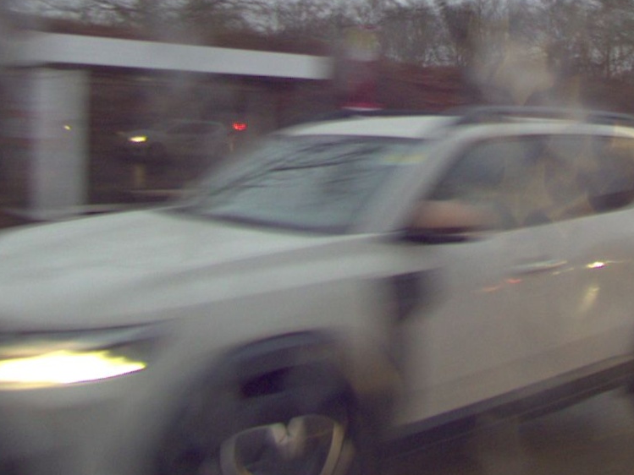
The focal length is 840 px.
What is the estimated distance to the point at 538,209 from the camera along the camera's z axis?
151 inches

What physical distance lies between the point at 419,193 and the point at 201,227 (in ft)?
2.89

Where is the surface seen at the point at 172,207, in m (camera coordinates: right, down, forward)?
(-0.69, -0.15, 4.16)

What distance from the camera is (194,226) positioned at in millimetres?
3413

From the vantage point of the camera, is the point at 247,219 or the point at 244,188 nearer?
the point at 247,219

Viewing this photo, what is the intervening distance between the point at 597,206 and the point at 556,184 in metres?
0.21

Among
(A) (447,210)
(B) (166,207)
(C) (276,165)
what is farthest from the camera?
(C) (276,165)

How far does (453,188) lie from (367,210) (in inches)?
17.5

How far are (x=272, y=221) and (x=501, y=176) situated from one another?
1.17 m

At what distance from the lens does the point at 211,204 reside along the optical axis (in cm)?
433

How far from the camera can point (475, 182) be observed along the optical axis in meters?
3.37

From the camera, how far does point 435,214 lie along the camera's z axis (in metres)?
3.36

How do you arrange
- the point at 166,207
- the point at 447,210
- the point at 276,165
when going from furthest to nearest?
the point at 276,165 → the point at 166,207 → the point at 447,210

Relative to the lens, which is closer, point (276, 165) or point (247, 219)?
point (247, 219)

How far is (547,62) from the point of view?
20891 mm

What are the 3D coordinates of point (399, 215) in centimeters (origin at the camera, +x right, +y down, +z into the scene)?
(33, -9, 330)

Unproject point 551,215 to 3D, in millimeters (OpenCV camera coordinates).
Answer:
(1046, -96, 3679)

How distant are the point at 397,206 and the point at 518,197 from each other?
821 millimetres

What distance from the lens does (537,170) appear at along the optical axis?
12.4ft

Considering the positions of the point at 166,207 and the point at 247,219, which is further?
the point at 166,207

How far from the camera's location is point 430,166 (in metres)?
3.31

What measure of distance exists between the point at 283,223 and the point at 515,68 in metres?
19.4

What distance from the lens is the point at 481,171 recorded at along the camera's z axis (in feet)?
12.7
